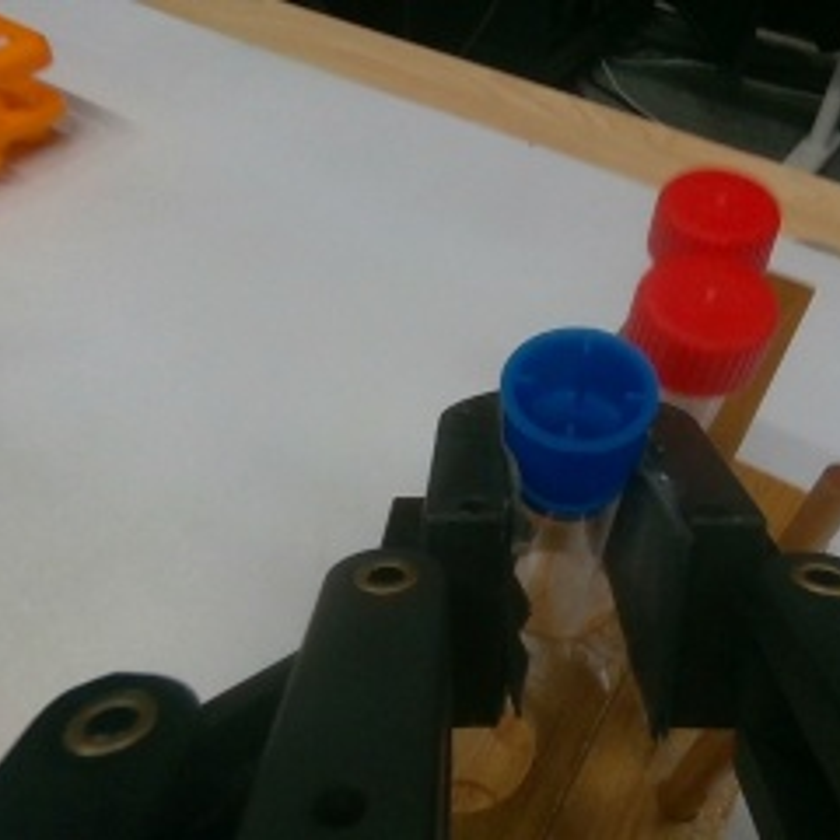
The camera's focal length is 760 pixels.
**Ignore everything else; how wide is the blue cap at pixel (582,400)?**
~13 mm

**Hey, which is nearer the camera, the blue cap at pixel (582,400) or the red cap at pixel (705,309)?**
the blue cap

